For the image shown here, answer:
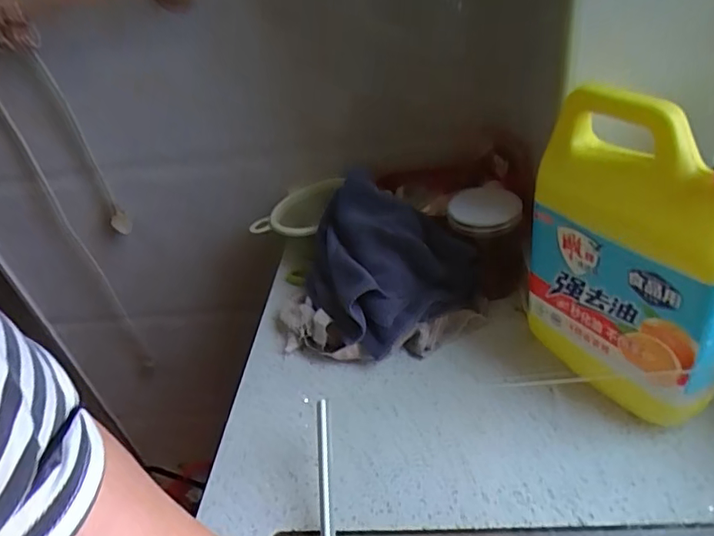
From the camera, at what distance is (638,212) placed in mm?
384

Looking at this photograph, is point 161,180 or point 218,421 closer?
point 161,180

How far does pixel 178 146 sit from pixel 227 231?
15.3 centimetres

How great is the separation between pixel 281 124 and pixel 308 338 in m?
0.309

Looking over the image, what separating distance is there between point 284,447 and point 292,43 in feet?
1.811

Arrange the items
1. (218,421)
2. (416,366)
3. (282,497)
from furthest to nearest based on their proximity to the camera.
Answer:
(218,421) → (416,366) → (282,497)

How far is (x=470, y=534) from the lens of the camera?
41.2 centimetres

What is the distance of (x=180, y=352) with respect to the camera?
1.008m

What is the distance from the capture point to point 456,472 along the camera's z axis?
0.451 meters

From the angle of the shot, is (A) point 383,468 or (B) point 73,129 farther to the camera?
(B) point 73,129

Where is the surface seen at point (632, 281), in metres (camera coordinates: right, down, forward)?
(0.217, 0.011, 0.397)

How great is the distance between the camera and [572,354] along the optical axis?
0.494 m

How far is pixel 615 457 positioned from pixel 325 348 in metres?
0.305

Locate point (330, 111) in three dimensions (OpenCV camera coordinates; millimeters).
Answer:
(-43, -260, 869)

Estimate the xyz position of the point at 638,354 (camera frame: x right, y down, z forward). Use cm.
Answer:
(24.0, 7.4, 43.0)

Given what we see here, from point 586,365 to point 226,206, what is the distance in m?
0.581

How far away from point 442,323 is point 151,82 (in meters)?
0.503

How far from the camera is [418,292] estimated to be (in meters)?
0.579

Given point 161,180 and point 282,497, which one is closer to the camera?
point 282,497

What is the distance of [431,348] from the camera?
1.861 ft

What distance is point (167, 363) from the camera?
1.022 meters

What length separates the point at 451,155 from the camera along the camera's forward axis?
2.412 ft

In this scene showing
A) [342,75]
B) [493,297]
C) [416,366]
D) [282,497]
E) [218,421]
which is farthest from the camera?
[218,421]
